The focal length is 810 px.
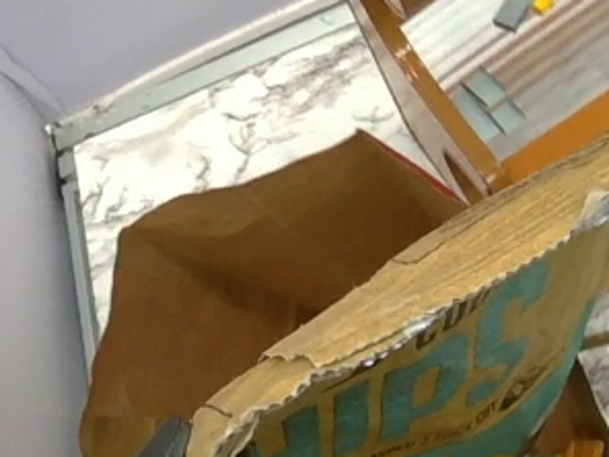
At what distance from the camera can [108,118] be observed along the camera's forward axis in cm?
74.2

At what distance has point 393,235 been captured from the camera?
385mm

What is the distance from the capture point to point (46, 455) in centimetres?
57.7

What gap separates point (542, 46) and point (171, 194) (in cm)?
34.0

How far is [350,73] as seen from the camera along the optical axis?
66.1 cm

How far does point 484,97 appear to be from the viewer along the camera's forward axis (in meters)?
0.441

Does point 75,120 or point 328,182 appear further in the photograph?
point 75,120

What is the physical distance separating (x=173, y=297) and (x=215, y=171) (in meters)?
0.293

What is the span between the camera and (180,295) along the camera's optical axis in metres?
0.394

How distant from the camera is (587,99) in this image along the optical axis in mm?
427

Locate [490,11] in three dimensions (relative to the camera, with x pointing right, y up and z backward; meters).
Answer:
(0.099, 0.115, -0.459)

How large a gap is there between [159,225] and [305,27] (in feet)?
1.207

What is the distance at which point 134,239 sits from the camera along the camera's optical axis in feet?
1.221

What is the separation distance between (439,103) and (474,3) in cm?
7.2

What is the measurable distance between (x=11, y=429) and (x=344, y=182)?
33.8 cm

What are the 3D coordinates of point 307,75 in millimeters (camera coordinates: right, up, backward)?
(1, 122, -676)

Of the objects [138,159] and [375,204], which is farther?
[138,159]

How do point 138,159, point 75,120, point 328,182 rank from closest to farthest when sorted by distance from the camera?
point 328,182, point 138,159, point 75,120

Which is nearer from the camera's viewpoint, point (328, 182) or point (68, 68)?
point (328, 182)

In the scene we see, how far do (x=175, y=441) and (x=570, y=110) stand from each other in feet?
1.166

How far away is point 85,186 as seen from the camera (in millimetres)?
718

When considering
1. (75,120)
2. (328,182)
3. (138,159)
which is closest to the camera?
(328,182)

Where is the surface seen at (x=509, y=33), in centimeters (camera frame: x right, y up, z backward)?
(10.7, 10.1, -45.1)
